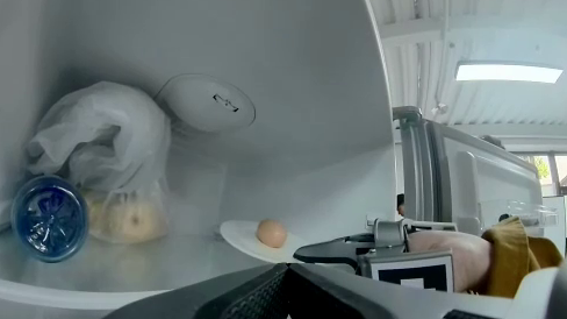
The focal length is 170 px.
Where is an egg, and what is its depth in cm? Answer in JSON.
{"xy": [270, 233], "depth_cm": 25.1}
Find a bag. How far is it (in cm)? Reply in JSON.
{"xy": [127, 193], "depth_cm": 19.0}
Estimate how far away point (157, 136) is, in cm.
17.4
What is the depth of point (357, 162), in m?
0.297
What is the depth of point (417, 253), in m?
0.092
